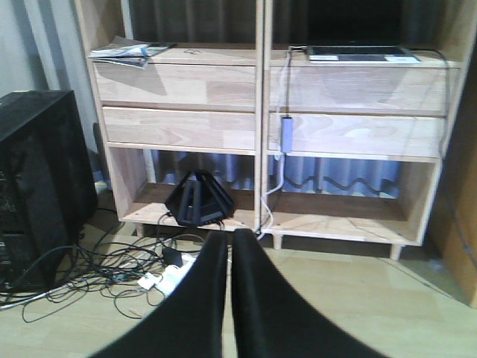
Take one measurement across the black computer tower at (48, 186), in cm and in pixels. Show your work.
Real size: about 78.3 cm
Edges: (48, 91), (48, 287)
Apparent size = 287 - 91 = 196 px
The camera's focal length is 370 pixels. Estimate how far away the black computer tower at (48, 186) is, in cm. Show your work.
Depth = focal length * real size / apparent size = 370 * 78.3 / 196 = 147.8 cm
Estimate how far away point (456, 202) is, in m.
1.345
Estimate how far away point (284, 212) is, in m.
1.578
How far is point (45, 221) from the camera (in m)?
1.335
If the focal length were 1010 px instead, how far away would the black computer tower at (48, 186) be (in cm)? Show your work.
Depth = focal length * real size / apparent size = 1010 * 78.3 / 196 = 403.5 cm
